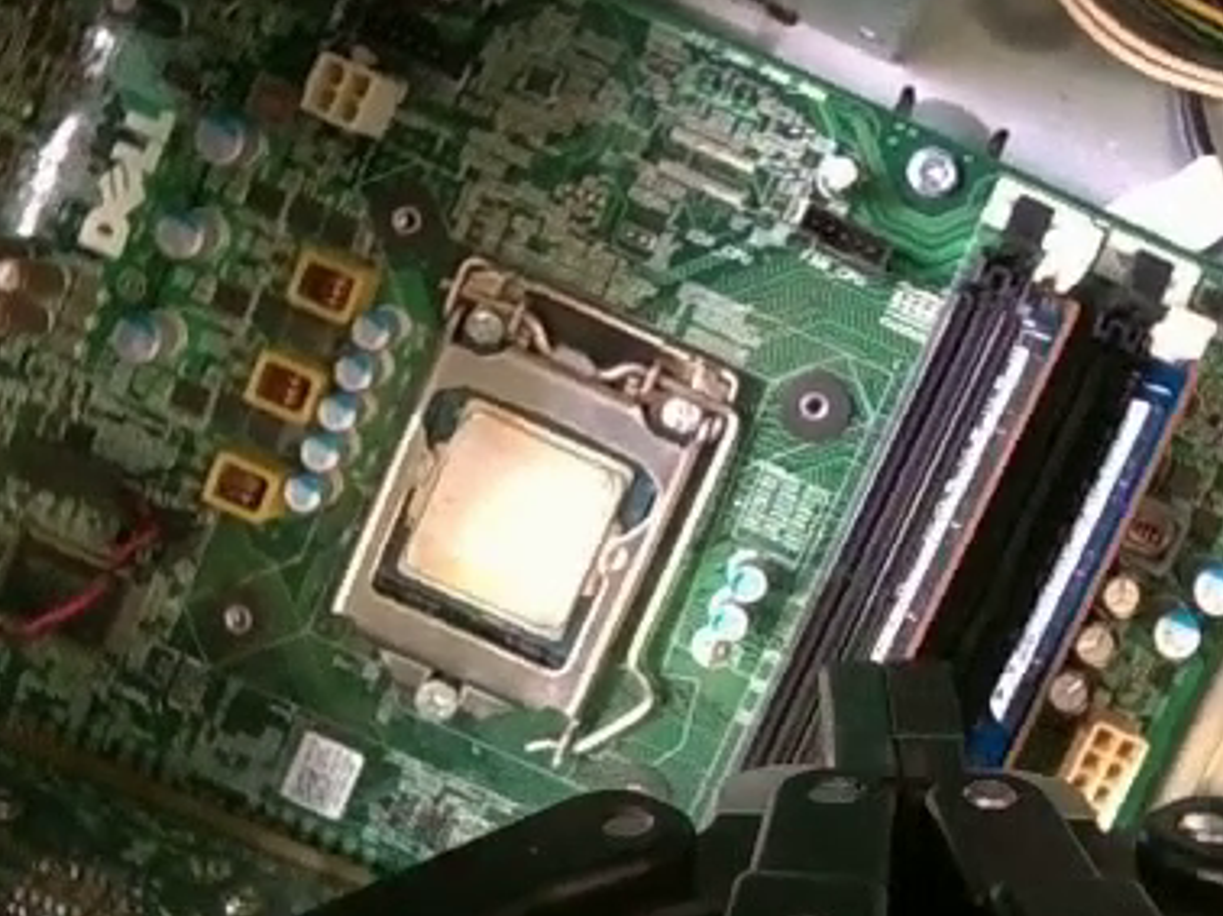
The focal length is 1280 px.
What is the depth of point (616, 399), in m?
0.212
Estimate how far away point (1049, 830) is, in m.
0.115
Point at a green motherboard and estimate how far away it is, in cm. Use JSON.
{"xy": [283, 144], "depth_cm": 21.3}
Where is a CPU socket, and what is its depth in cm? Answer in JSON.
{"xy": [564, 458], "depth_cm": 21.1}
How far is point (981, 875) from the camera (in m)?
0.105
